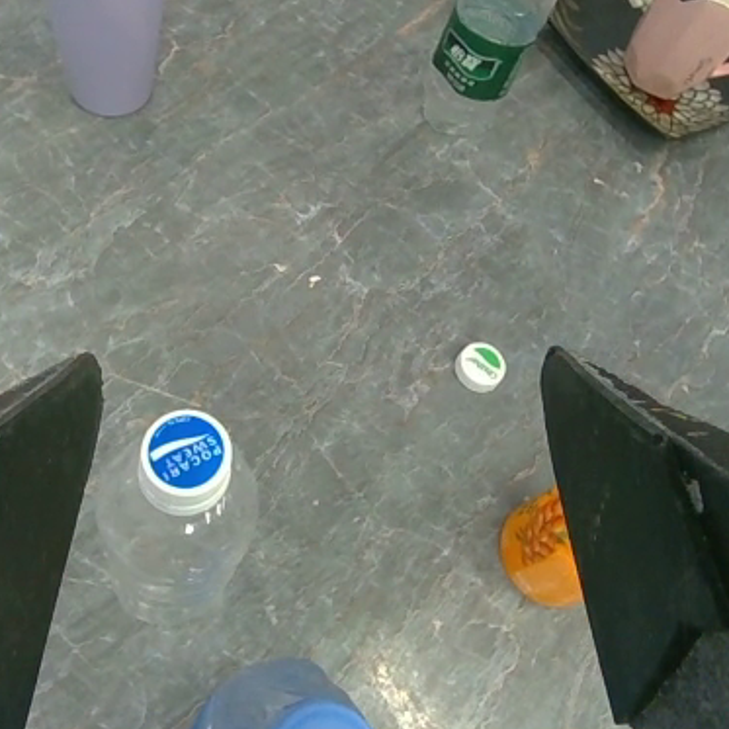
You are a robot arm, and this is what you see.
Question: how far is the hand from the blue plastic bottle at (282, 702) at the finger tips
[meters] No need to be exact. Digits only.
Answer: 0.13

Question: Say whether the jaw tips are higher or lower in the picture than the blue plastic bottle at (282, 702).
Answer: higher

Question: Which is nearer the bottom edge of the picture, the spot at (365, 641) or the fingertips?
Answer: the spot at (365, 641)

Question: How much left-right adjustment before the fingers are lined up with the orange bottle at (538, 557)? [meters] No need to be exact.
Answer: right by 0.12

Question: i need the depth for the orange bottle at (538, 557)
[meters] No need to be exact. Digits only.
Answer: 0.42

